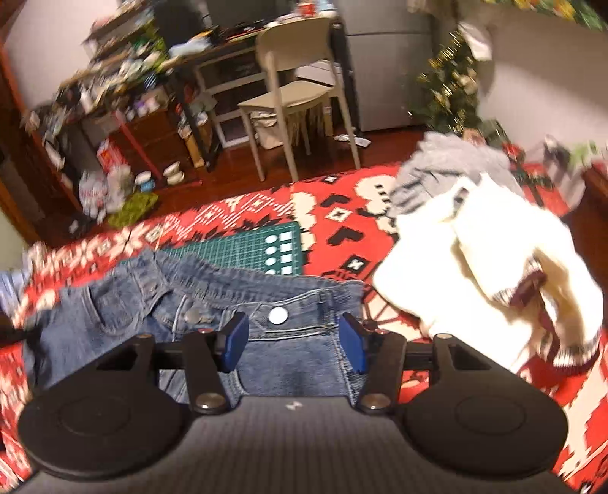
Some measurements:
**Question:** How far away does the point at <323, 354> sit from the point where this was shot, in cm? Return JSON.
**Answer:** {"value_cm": 22.2}

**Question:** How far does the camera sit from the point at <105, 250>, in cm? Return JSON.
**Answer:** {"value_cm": 44.0}

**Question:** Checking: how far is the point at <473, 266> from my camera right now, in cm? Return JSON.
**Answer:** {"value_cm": 19.4}

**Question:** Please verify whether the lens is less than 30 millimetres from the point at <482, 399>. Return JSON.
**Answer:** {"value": false}

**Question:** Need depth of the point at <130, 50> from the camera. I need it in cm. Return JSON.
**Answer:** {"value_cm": 134.7}

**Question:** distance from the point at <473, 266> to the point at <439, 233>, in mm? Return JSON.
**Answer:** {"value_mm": 73}

